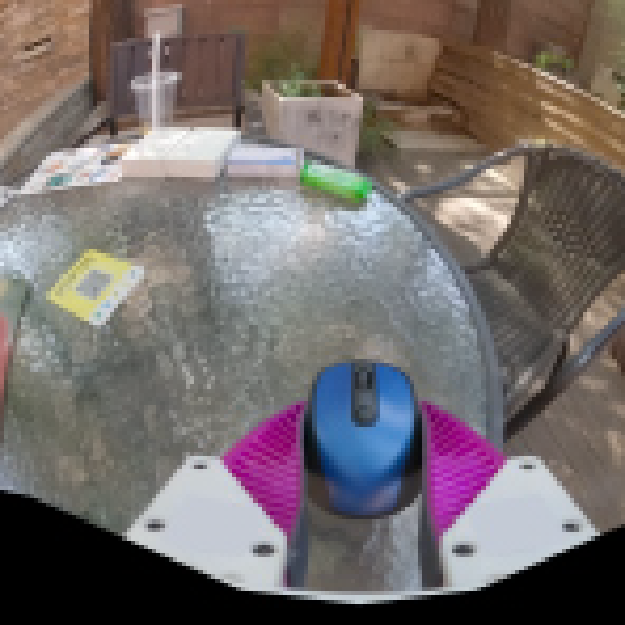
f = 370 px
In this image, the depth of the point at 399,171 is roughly 212.6 cm.
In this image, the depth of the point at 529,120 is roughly 211.3 cm.
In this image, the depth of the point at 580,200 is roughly 68.9 cm.
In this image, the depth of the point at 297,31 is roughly 258.0 cm.
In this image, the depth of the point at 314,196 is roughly 44.6 cm.
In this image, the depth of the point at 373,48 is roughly 265.5 cm.
